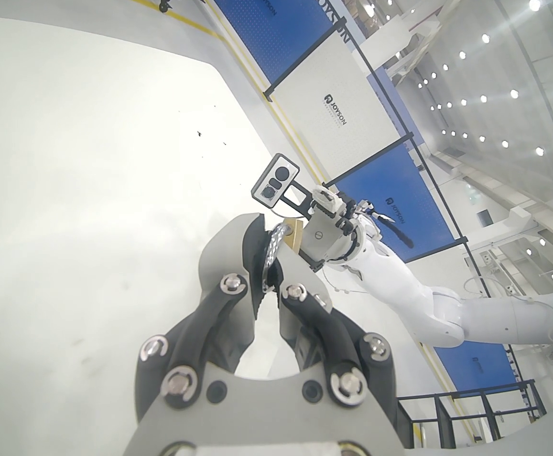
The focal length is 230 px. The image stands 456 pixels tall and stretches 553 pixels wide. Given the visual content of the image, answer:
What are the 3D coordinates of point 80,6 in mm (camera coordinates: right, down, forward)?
(-1154, -1306, 1187)

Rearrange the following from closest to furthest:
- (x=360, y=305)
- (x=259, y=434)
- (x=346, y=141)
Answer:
1. (x=259, y=434)
2. (x=360, y=305)
3. (x=346, y=141)

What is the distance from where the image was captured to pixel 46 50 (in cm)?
26.3

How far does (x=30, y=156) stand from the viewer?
210 millimetres

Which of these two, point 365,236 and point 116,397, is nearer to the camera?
point 116,397

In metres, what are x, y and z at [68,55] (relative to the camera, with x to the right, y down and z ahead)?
(-0.288, -0.239, 0.287)

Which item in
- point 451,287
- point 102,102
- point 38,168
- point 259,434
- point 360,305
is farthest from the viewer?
point 451,287

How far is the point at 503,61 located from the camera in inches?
139.38

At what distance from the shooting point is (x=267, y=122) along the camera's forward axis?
8.913ft

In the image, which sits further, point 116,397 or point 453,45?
point 453,45

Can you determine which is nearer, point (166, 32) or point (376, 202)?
point (166, 32)

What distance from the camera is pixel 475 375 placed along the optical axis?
127.61 inches

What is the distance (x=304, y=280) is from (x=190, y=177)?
341 mm

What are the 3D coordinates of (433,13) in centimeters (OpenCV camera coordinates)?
(266.9, -366.0, 366.5)

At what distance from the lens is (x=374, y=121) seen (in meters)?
2.616

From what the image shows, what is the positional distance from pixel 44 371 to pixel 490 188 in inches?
262.74

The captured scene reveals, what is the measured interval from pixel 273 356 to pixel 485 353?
4349 mm

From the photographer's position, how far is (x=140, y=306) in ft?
0.774

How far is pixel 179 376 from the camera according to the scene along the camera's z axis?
59 mm

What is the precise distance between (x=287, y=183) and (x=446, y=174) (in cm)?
588.9

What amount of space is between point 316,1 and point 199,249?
3217mm

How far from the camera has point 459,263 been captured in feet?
9.670

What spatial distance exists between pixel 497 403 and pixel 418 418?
6.828 ft
